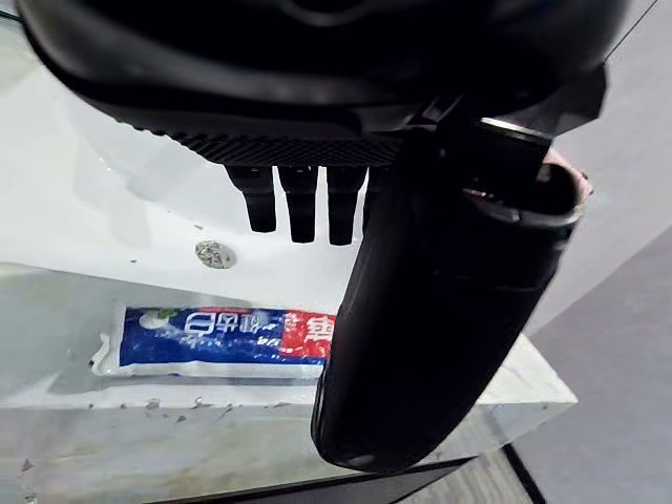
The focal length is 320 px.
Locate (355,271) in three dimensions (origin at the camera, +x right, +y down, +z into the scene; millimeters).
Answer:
(0, 2, 69)

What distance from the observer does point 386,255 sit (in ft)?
0.19

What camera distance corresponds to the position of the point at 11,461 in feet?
0.55

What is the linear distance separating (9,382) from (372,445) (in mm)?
189

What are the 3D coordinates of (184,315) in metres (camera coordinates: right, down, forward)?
(-0.116, 0.036, 0.220)

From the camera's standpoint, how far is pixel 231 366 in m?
0.21

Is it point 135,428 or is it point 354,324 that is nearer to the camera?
point 354,324

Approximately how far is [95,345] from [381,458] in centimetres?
18.8

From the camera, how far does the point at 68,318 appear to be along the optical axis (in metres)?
0.19

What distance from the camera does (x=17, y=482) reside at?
0.18 m

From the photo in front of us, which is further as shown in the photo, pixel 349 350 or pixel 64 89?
pixel 64 89

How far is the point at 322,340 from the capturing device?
0.826 feet

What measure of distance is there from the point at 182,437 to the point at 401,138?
0.22 meters

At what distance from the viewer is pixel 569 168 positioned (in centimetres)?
5.4

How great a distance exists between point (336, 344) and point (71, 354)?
18.4 cm

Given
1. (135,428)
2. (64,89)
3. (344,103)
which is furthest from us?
(64,89)

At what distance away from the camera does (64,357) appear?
0.17 metres

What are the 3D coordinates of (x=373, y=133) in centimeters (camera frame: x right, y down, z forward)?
(0.4, -2.4, 6.0)

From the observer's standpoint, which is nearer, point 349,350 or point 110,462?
point 349,350

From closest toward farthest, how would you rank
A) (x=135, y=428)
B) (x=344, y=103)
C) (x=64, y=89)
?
(x=344, y=103) → (x=135, y=428) → (x=64, y=89)

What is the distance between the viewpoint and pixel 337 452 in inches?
3.10

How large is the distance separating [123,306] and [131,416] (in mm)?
73
